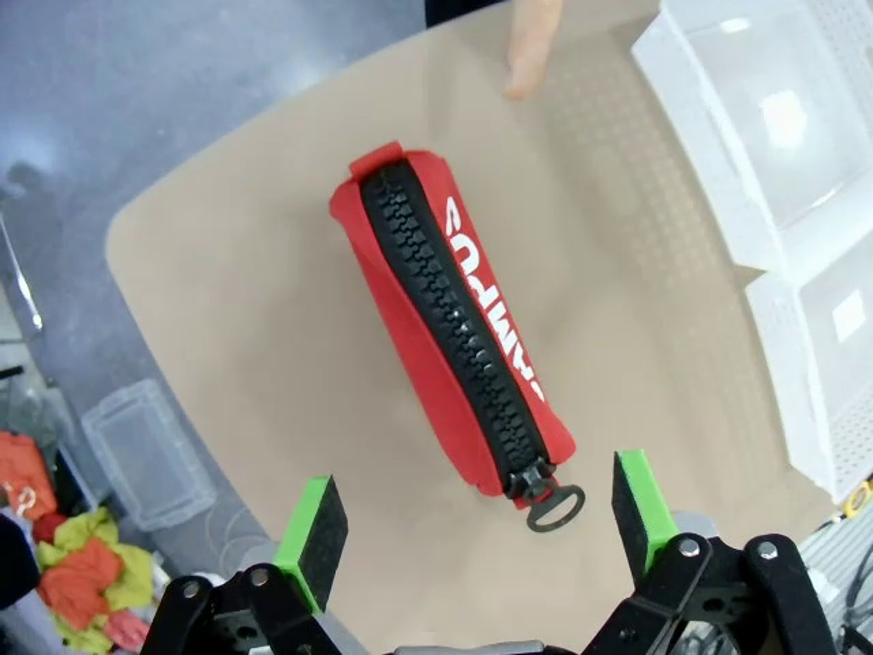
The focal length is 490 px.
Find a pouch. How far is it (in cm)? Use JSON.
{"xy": [450, 318], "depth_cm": 22.6}
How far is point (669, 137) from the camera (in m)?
0.33
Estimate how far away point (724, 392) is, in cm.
36.5
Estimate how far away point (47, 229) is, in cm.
112.2
